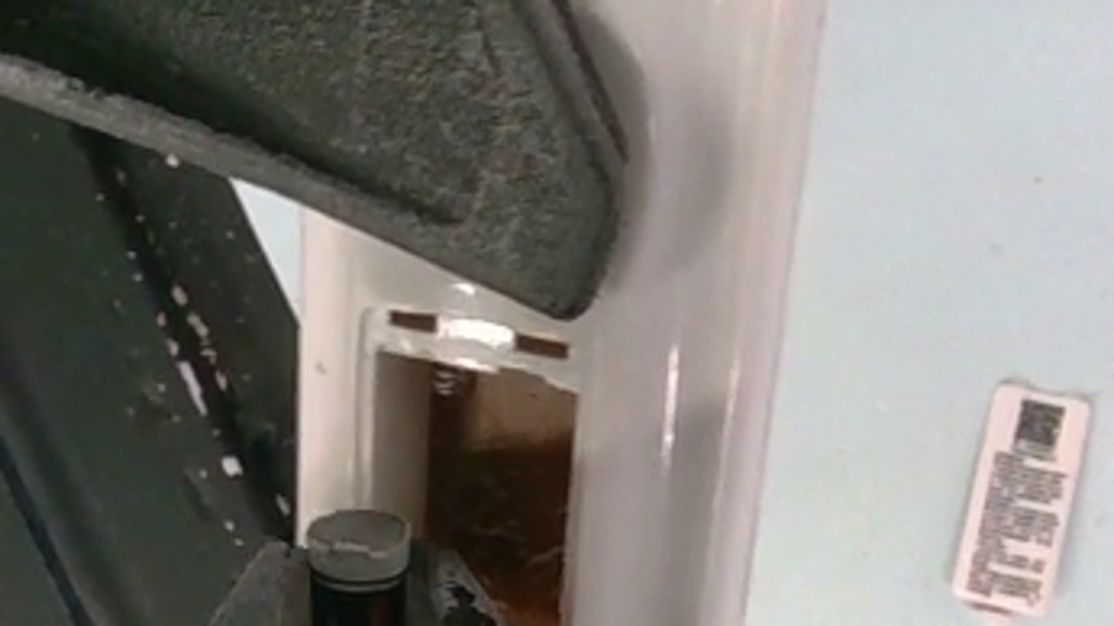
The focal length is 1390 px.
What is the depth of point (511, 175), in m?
0.113
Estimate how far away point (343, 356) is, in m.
0.139
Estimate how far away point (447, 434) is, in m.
0.143
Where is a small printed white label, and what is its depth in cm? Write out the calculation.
Location: (1034, 430)
Edge pixels: (999, 610), (1042, 395)
Size in pixels = √((1042 - 999)² + (610 - 395)²) = 219 px
Real size ≈ 5.6 cm
Depth = focal length × real size / size in pixels = 1390 × 5.6 / 219 = 35.5 cm
